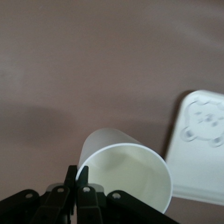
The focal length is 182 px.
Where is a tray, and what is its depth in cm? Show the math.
Pixel: (204, 154)
Opposite edges: (200, 90), (200, 201)
Span in pixels = 201 - 90 = 111 px
Physical span ≈ 23.2 cm
Distance from the camera = focal length * physical span / span in pixels = 182 * 23.2 / 111 = 38.0 cm
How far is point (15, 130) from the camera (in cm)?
35.1
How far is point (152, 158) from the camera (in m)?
0.169
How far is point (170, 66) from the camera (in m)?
0.347
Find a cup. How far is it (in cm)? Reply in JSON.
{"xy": [125, 173], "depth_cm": 20.6}
